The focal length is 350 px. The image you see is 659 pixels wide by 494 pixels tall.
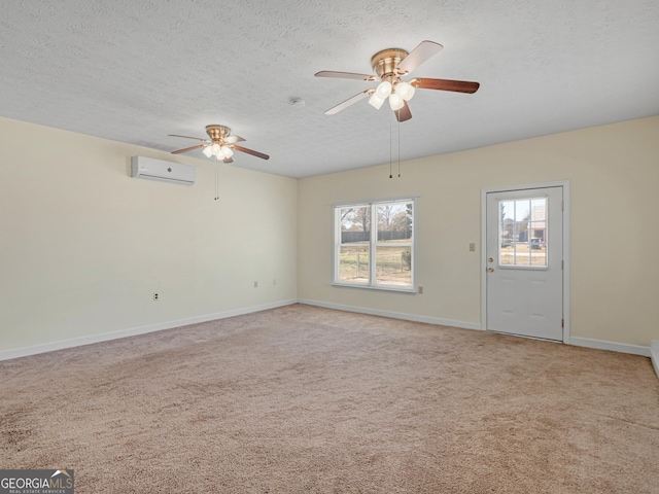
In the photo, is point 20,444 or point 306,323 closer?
point 20,444

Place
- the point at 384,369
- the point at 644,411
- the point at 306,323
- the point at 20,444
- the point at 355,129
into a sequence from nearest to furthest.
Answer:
the point at 20,444
the point at 644,411
the point at 384,369
the point at 355,129
the point at 306,323

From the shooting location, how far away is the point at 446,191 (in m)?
5.27

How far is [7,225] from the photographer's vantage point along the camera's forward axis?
3.77m

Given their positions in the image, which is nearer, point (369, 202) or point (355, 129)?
point (355, 129)

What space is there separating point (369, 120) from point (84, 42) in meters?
2.59

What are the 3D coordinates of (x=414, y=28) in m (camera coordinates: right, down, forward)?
(0.53, -1.37, 2.18)

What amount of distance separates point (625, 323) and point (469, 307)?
5.71ft

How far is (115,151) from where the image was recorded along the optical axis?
4.59 metres

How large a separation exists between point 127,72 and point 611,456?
4.21 metres

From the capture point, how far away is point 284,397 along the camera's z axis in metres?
2.83

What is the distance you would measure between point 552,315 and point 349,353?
2.66 meters

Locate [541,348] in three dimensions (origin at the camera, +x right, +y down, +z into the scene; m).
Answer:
(2.51, 1.20, 4.13)

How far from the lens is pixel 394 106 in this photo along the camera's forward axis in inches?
97.0

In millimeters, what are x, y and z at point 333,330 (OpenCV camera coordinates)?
(52, 1205, 4992)

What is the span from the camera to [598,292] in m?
4.09

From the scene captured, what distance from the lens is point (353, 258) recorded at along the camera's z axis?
6.56m

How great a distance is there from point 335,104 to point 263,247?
12.2ft

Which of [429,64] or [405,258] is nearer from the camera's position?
[429,64]

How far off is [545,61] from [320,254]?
16.1 feet

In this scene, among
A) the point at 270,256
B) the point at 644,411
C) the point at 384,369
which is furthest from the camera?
the point at 270,256

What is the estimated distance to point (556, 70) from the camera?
8.93 ft

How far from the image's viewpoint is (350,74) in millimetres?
2273
